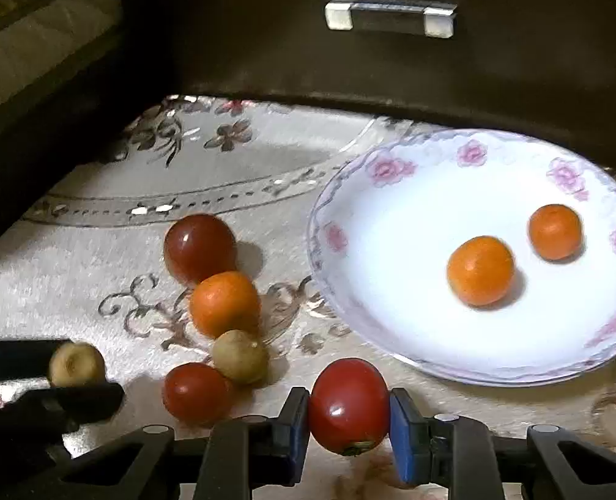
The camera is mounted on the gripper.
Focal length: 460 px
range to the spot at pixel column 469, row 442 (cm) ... 8
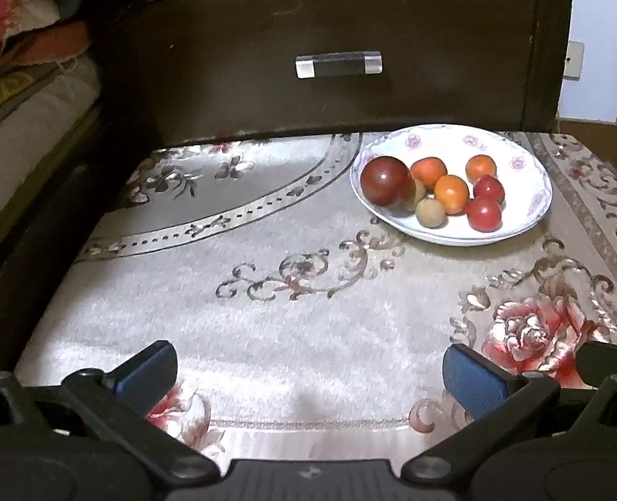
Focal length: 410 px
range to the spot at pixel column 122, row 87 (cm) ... 42
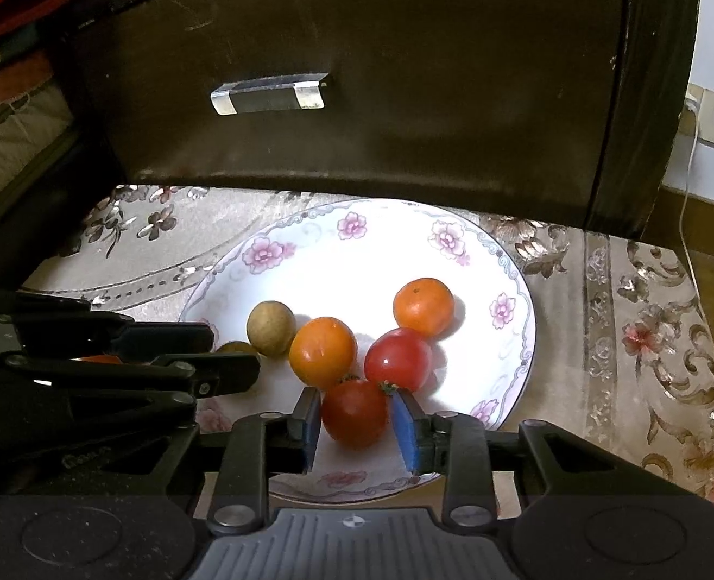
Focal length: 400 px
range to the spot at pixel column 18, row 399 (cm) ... 7
